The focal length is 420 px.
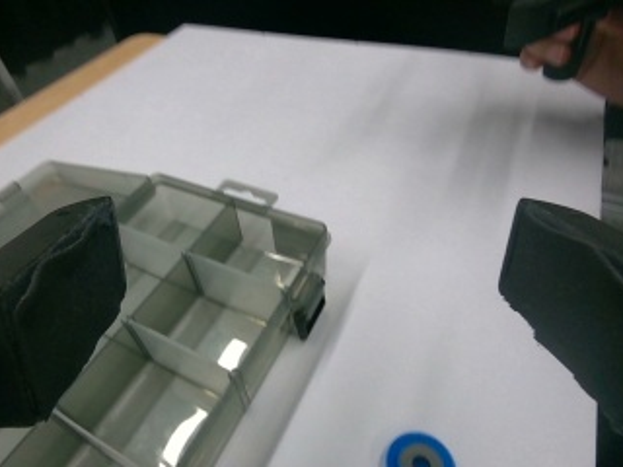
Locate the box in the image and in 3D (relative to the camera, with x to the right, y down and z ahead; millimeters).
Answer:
(203, 292), at (-66, 36, 255)

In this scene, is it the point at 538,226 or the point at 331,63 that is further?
the point at 331,63

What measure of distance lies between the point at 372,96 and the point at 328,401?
1.019 feet

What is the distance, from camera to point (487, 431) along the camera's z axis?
20.1 cm

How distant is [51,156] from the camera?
37.8 centimetres

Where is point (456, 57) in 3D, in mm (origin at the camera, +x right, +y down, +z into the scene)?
(158, -193, 473)

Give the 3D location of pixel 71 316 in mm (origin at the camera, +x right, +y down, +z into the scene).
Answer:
(-42, 15, 71)

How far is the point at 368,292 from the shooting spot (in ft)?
0.848

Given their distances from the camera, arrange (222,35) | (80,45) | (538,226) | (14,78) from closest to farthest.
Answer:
(538,226)
(222,35)
(14,78)
(80,45)

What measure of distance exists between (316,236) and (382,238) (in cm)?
6.2

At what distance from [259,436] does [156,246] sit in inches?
4.72

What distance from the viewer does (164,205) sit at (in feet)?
0.962

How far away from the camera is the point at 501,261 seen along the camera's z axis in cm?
27.2

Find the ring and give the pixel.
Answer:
(421, 454)

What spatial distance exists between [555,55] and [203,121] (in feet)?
0.969

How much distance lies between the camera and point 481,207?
1.005ft

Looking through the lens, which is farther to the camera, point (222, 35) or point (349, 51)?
point (222, 35)

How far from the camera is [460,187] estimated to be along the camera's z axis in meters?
0.322

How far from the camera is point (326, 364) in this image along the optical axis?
0.743ft
